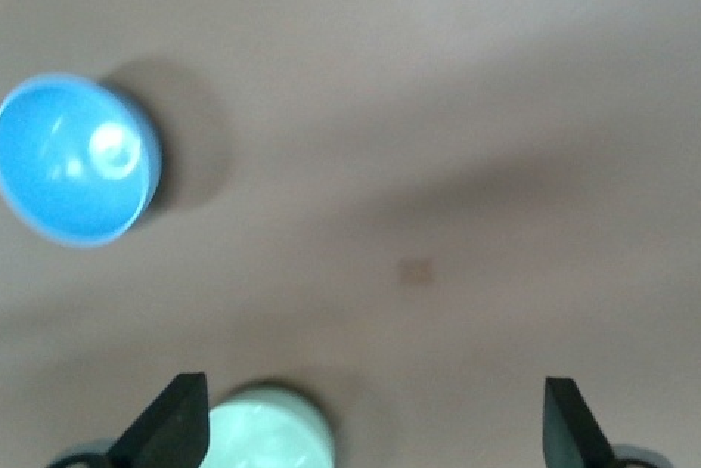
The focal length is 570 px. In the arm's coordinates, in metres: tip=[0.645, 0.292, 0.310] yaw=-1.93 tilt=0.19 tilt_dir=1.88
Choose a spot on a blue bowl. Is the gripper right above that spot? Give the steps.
Blue bowl: pixel (76, 148)
Spot straight below the gripper: (457, 166)
Offset right in the picture ≈ -0.327 m
Offset up in the picture ≈ 0.013 m
Picture right, in the arm's axes = (cos(yaw), sin(yaw)) = (cos(-1.93), sin(-1.93)) = (-0.352, -0.936)
Picture up, in the arm's axes = (-sin(yaw), cos(yaw)) = (0.936, -0.352)
Move = offset right × picture right + offset up × picture up = -0.327 × (-0.352, -0.936) + 0.013 × (0.936, -0.352) = (0.127, 0.301) m
Goal = tip + move = (0.645, 0.292) + (0.127, 0.301) = (0.772, 0.593) m
Length of the move = √(0.127² + 0.301²) = 0.327 m
Lined up (within 0.02 m)? 0.327 ≥ 0.02, so no
